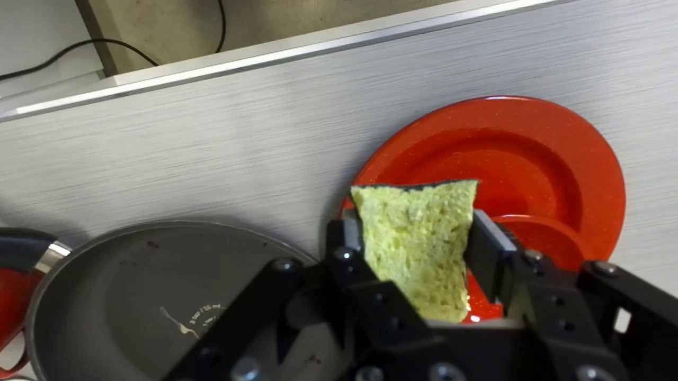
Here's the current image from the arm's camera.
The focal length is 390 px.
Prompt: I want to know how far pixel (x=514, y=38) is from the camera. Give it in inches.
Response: 11.9 in

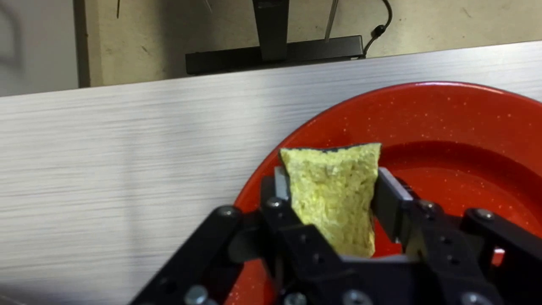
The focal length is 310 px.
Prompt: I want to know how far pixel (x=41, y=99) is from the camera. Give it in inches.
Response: 8.0 in

